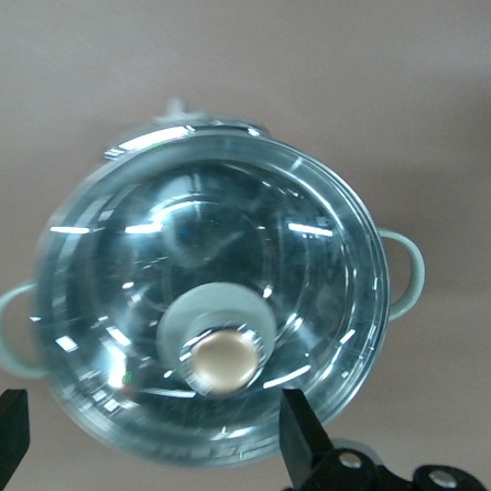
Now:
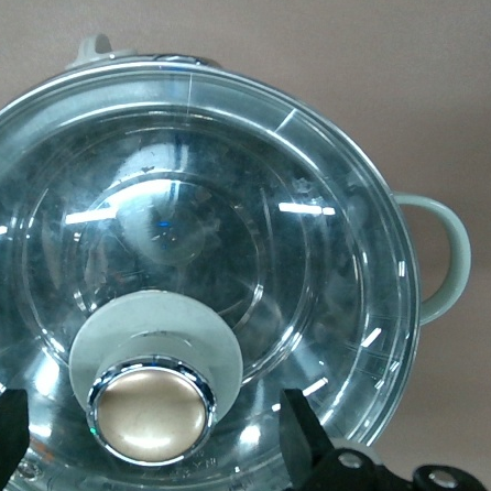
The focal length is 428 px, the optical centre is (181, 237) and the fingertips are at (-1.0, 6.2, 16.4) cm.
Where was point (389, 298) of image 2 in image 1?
[369, 300]
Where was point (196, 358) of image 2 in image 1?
[252, 325]
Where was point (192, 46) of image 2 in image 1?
[233, 100]
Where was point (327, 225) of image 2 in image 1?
[325, 242]
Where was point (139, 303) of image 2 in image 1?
[212, 290]
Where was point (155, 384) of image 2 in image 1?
[228, 342]
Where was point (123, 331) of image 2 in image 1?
[202, 309]
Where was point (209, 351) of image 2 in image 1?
[257, 323]
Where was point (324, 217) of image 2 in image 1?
[323, 237]
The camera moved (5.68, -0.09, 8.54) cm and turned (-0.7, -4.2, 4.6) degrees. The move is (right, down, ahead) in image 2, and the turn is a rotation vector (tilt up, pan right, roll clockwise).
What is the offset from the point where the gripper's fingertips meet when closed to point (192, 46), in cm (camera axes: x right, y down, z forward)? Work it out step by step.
Same point in image 1: (233, 100)
Lens distortion: small
Corrected for the turn = (233, 100) rotated by (0.7, 4.2, -4.6) degrees = (254, 88)
Shift in x = 254 − 192 = 62 px
Pixels from centre = 254 − 181 = 73 px
Depth = (focal length × move right − pixels from centre × move ahead) ÷ shift = (428 × 5.68 − 73 × 8.54) ÷ 62 = (2431.04 − 623.42) ÷ 62 = 1807.62 ÷ 62 = 29.2 cm
Right of the camera = (x − centre x) × depth ÷ focal length = (192 − 181) × 29.2 ÷ 428 = 0.8 cm
Down from the camera = (y − centre y) × depth ÷ focal length = (46 − 237) × 29.2 ÷ 428 = -13.0 cm
From the fingertips = (right, down, depth) − fingertips = (0.8, -13.0, 29.2) − (-1.0, 6.2, 16.4) = (1.8, -19.2, 12.8) cm
Between the fingers? no
